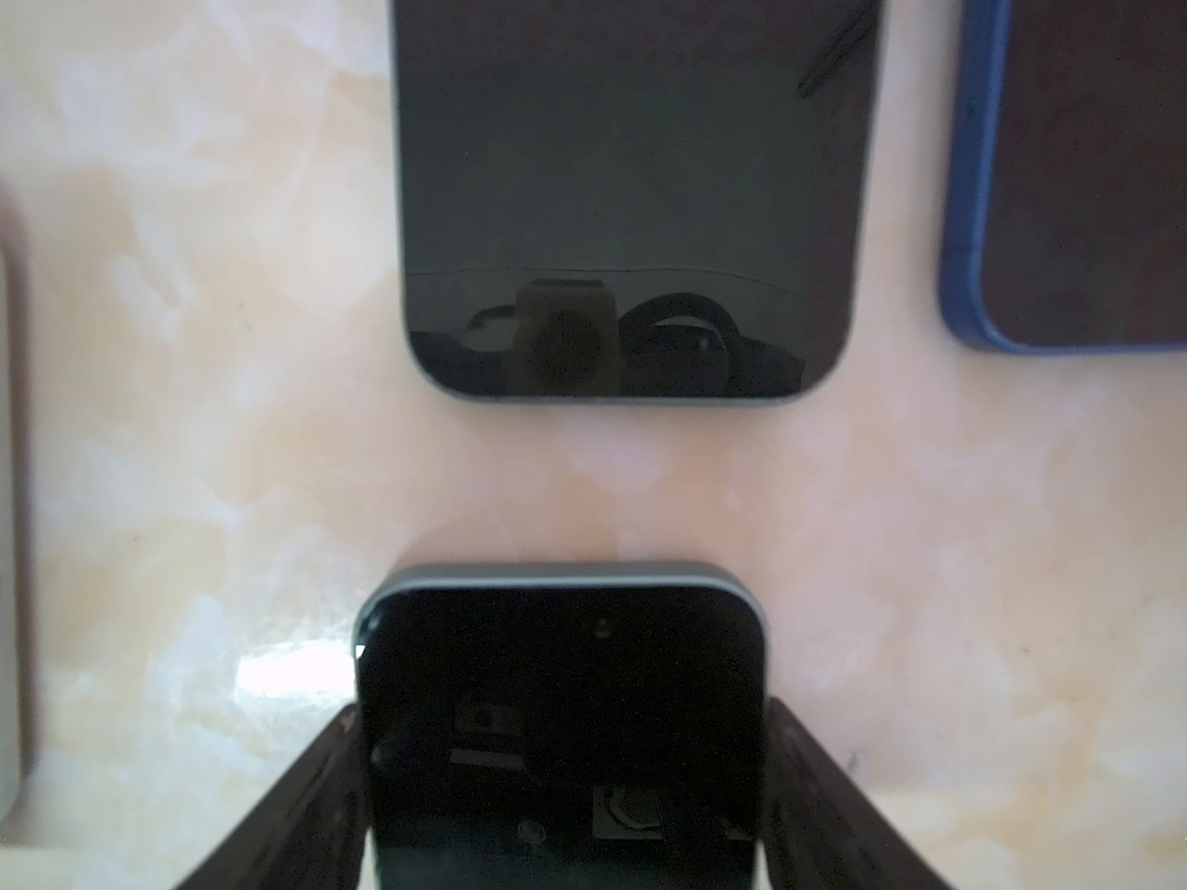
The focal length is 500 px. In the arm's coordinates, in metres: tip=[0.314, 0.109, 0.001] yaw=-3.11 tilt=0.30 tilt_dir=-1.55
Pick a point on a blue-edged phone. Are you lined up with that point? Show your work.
Blue-edged phone: pixel (1107, 239)
Going straight down, the gripper lands at: (551, 731)
Offset right in the image ≈ 0.078 m
Offset up in the image ≈ 0.081 m
Image right, in the arm's axes = (cos(yaw), sin(yaw)) = (cos(-3.11), sin(-3.11)) = (-1.000, -0.032)
Image up, in the arm's axes = (-sin(yaw), cos(yaw)) = (0.032, -1.000)
Move = offset right · image right + offset up · image up = 0.078 · (-1.000, -0.032) + 0.081 · (0.032, -1.000) = (-0.075, -0.083) m
Goal = tip + move = (0.314, 0.109) + (-0.075, -0.083) = (0.239, 0.026) m
Length of the move = √((-0.075)² + (-0.083)²) = 0.112 m
Lined up (within 0.02 m)? 0.112 ≥ 0.02, so no
